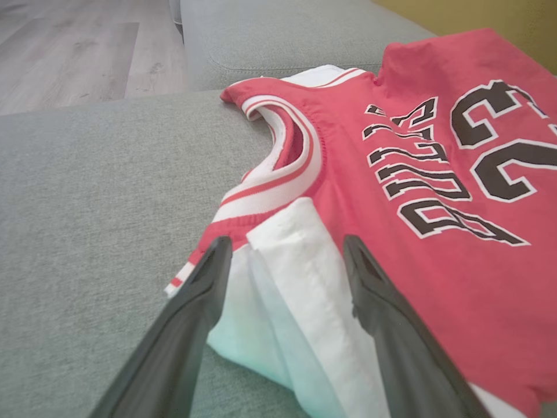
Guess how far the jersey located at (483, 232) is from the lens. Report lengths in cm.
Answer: Maybe 15.3 cm.
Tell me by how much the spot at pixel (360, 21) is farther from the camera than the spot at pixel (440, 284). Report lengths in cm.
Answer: Close to 46.6 cm.
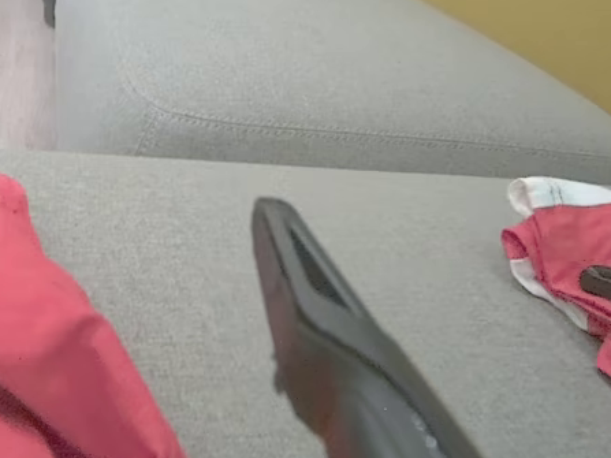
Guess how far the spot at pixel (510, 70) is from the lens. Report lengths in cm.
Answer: Maybe 82.2 cm.
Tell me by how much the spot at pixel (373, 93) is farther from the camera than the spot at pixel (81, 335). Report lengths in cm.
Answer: Close to 48.2 cm.
